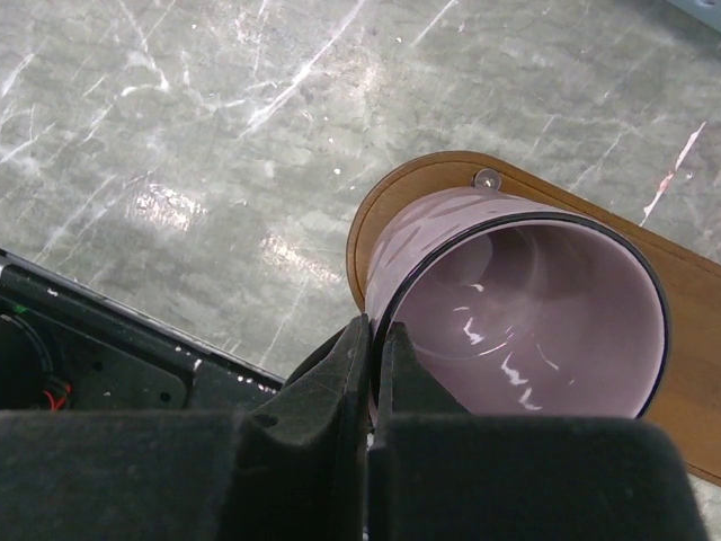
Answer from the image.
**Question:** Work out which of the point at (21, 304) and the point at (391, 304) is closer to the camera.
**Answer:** the point at (391, 304)

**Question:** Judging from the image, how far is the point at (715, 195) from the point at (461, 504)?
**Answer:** 26.8cm

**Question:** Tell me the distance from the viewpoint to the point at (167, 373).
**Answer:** 27.9cm

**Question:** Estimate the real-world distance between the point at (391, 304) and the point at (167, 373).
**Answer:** 19.9cm

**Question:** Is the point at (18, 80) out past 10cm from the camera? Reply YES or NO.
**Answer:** YES

